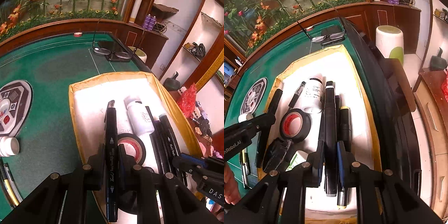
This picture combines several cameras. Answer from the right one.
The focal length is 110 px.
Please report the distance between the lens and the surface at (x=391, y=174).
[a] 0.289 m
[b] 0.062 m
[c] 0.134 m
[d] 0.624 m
[b]
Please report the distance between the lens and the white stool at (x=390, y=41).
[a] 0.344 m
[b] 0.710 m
[b]
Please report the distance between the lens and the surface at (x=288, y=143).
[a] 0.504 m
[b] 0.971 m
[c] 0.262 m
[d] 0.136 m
[d]
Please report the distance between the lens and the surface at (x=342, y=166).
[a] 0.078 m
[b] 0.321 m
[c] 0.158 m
[a]
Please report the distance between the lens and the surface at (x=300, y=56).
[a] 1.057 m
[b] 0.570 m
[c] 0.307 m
[c]
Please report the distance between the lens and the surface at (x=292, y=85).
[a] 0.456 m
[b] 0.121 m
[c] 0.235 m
[c]
